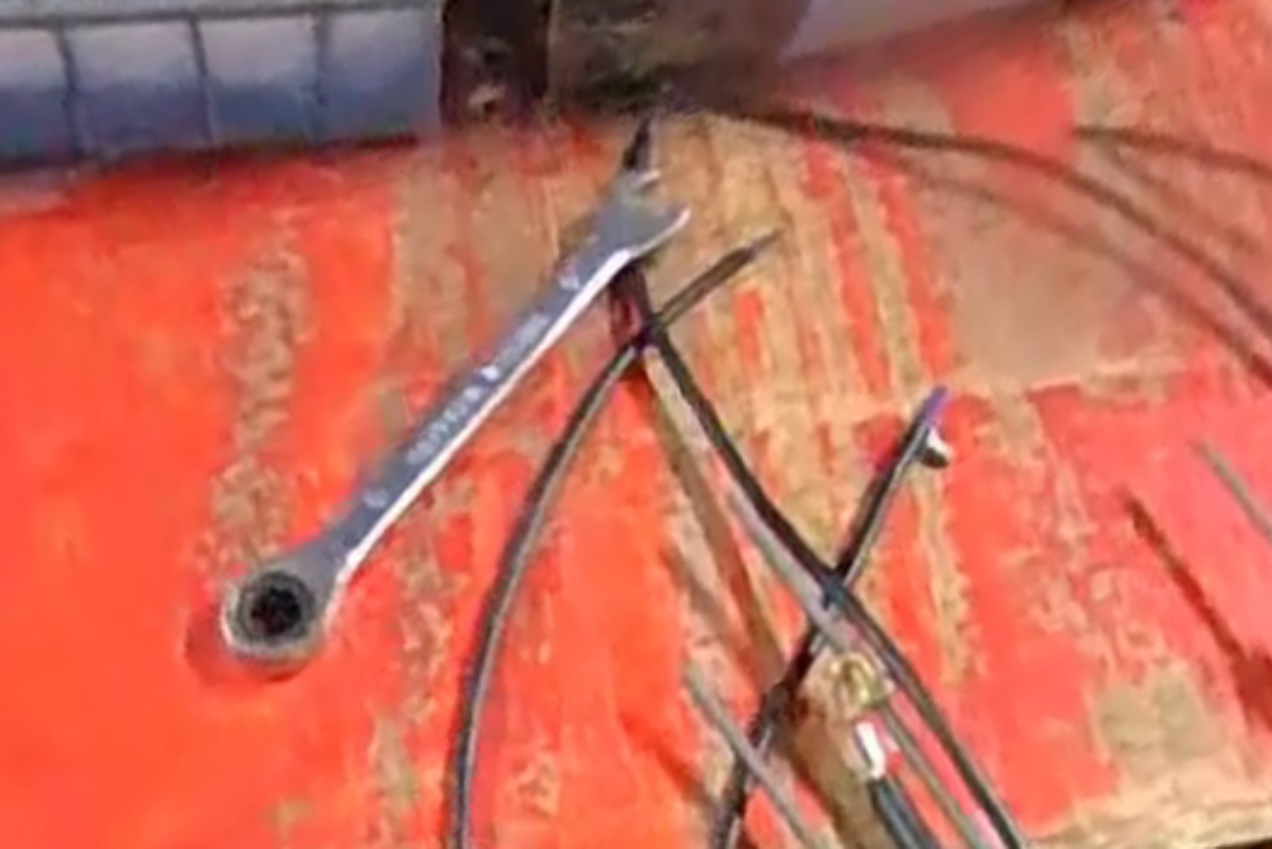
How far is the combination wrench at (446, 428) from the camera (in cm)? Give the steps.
Edge pixels: (665, 189), (236, 657)
Actual size parallel to the image plane ≈ 14.0 cm
Apparent size = √((665 − 236)² + (657 − 189)²) = 635 px
Focal length ≈ 1860 px
Depth = focal length × actual size / apparent size = 1860 × 14.0 / 635 = 41.0 cm
